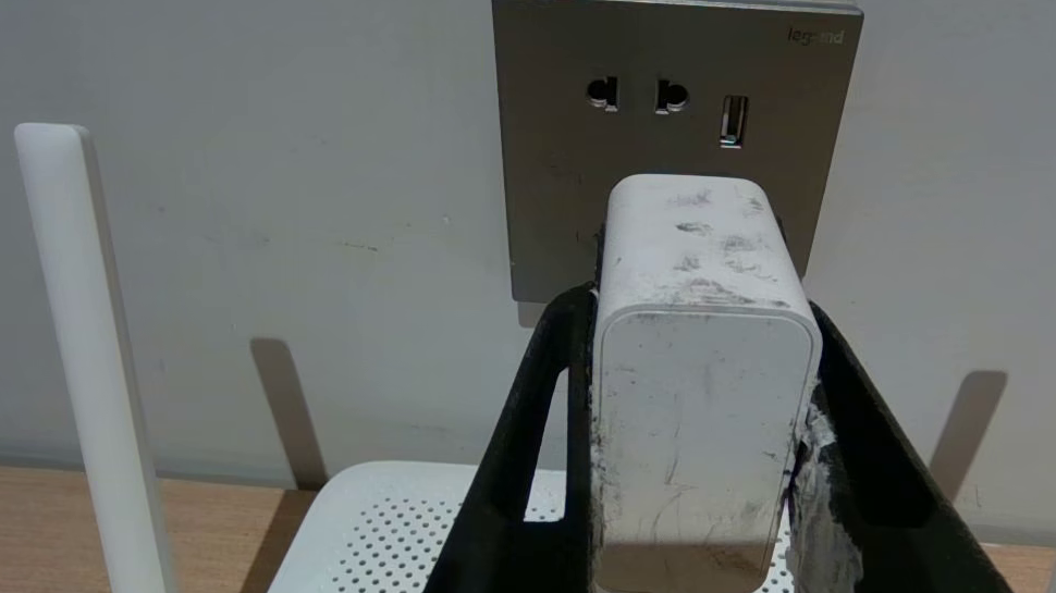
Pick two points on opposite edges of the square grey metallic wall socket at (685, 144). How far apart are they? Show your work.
True size ≈ 8.3 cm
Endpoints: (501, 144), (835, 144)
Size in pixels = 835 - 501 = 334 px
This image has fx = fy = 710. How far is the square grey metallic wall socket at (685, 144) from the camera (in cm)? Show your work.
Distance from the camera = focal length * true size / size in pixels = 710 * 8.3 / 334 = 17.6 cm
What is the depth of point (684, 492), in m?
0.10
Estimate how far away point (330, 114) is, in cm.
18.7
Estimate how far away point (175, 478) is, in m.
0.28
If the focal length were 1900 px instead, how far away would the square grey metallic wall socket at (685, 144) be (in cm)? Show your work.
Distance from the camera = focal length * true size / size in pixels = 1900 * 8.3 / 334 = 47.2 cm
